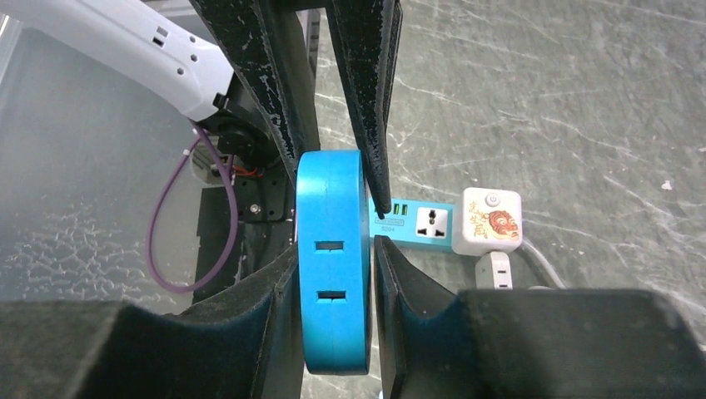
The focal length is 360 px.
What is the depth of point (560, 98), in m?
0.48
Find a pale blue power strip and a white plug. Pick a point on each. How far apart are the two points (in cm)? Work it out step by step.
Pale blue power strip: at (398, 226), depth ≈ 40.9 cm
White plug: at (486, 232), depth ≈ 33.6 cm
Gap in the image plane ≈ 7.4 cm
Depth gap = 40.9 - 33.6 = 7.3 cm
Total distance = √(gap in the image plane² + depth gap²) = √(7.4² + 7.3²) = 10.4 cm
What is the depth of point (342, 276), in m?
0.10
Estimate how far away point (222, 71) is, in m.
0.34
